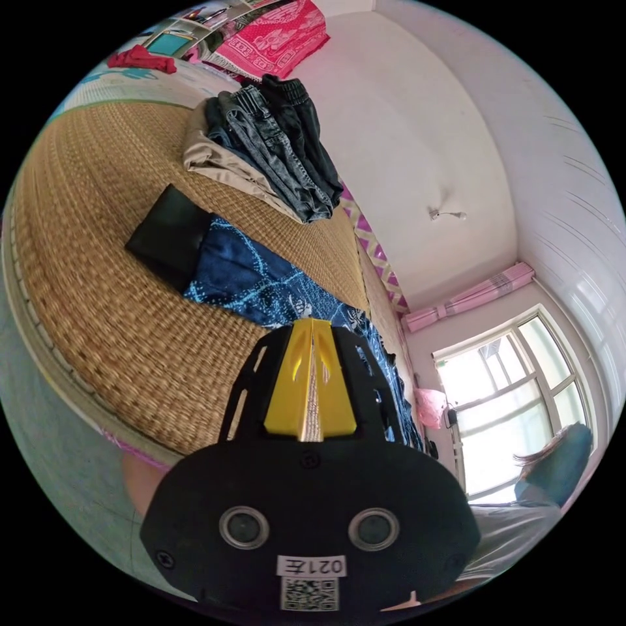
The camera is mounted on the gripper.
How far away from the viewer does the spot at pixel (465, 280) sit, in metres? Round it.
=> It's 1.94 metres away.
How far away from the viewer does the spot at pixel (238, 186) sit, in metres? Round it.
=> It's 0.29 metres away.
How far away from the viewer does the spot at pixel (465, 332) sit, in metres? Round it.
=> It's 1.77 metres away.
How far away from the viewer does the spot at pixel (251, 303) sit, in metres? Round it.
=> It's 0.20 metres away.
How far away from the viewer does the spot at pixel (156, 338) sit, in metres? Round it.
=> It's 0.11 metres away.
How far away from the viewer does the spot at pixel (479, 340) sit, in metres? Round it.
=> It's 1.67 metres away.
